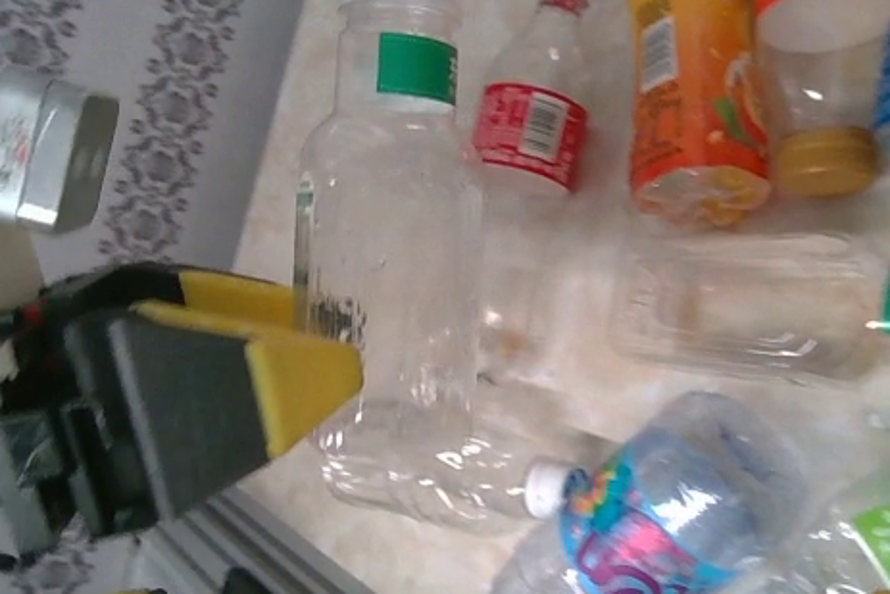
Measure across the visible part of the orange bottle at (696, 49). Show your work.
Actual size ≈ 5.1 cm
Edges: (637, 51), (750, 48)
Size in pixels = √((750 − 637)² + (51 − 48)²) = 113 px
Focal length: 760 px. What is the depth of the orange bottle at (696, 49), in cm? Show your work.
Distance = focal length × actual size ÷ size in pixels = 760 × 5.1 ÷ 113 = 34.3 cm
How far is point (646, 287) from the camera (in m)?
0.397
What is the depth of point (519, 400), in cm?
44.4
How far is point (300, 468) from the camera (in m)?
0.592
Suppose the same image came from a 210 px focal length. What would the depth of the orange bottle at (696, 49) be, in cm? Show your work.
Distance = focal length × actual size ÷ size in pixels = 210 × 5.1 ÷ 113 = 9.5 cm
